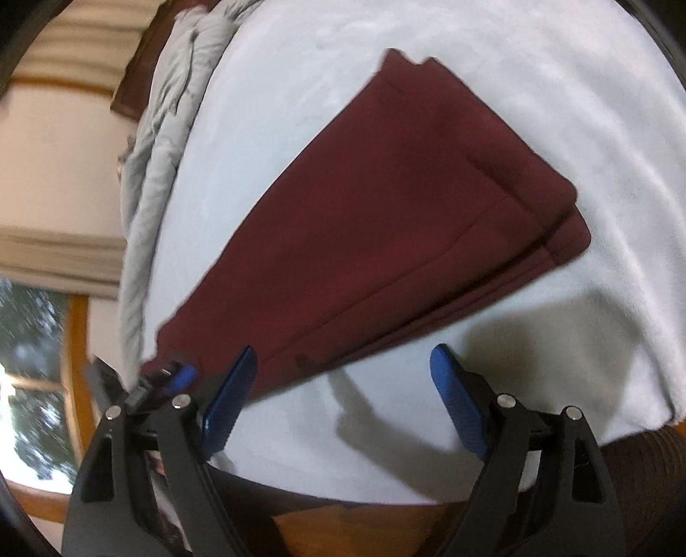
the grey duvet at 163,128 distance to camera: 67 cm
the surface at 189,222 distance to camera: 47 cm
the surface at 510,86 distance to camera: 9 cm
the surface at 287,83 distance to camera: 27 cm
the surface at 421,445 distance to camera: 12 cm
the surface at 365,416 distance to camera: 15 cm
